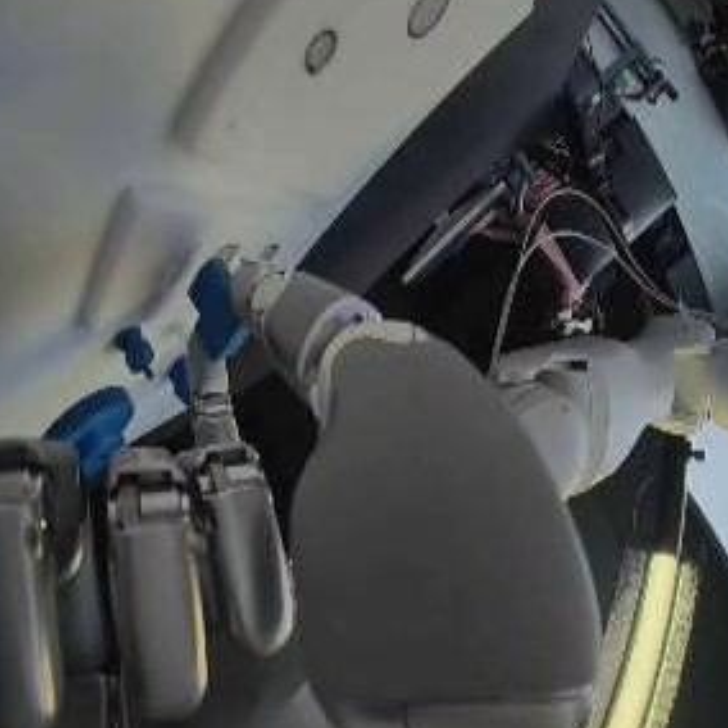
<question>How far away does pixel (19, 244) sit from the point where this was shot? (Unit: centimeters) Answer in JSON.</question>
<answer>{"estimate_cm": 5.6}</answer>
<question>Camera distance of pixel (242, 62)? (Unit: centimeters) Answer in JSON.</question>
<answer>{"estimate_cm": 7.4}</answer>
<question>Tell me the distance from the viewpoint to pixel (362, 96). (Unit: centimeters) Answer in JSON.</question>
<answer>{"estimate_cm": 13.1}</answer>
<question>How much distance separates the camera from pixel (301, 183)? (Unit: centimeters) Answer in JSON.</question>
<answer>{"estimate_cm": 15.3}</answer>
